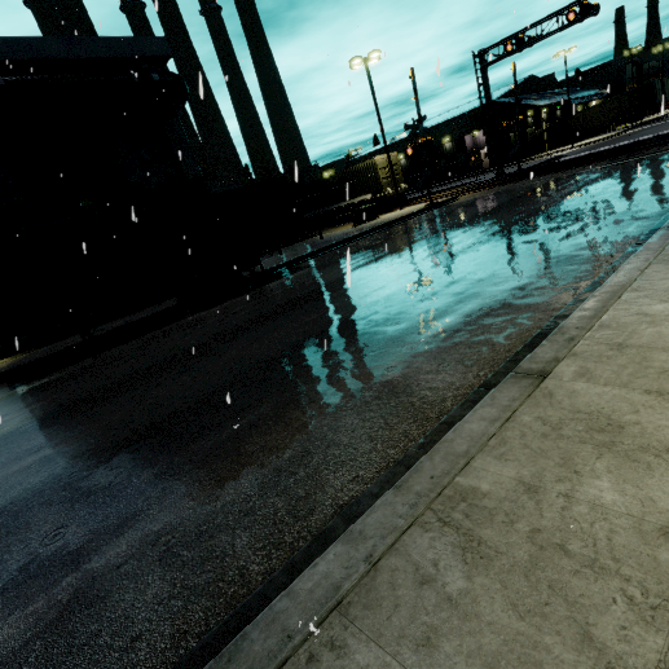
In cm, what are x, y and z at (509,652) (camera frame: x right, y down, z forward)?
(72, 131, 158)

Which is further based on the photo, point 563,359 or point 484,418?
point 563,359

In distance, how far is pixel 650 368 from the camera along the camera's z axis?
3.07 meters

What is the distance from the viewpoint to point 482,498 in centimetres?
240

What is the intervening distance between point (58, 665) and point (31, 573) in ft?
4.39

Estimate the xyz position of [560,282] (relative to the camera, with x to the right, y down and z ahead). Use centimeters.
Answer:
(358, -80, 634)

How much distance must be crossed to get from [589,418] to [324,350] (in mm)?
4566

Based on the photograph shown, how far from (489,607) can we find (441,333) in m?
4.41

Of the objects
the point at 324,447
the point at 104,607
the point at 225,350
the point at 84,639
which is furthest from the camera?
the point at 225,350

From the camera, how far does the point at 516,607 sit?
1735 millimetres

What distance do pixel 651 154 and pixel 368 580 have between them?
24.2m

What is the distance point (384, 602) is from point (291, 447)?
237cm

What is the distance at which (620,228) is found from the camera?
27.2 ft

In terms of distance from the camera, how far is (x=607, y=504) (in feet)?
6.79

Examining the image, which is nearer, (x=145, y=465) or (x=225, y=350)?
(x=145, y=465)

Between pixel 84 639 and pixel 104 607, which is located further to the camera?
pixel 104 607

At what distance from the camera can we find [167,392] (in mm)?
7349

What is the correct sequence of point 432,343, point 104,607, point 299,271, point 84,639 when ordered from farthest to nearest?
point 299,271 > point 432,343 > point 104,607 > point 84,639

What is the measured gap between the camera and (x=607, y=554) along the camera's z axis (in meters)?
1.82

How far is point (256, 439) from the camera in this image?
4.66m

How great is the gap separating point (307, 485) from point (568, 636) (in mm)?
2312

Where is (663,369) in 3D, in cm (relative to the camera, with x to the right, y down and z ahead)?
(254, 27, 300)

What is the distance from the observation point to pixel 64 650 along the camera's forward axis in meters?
2.74
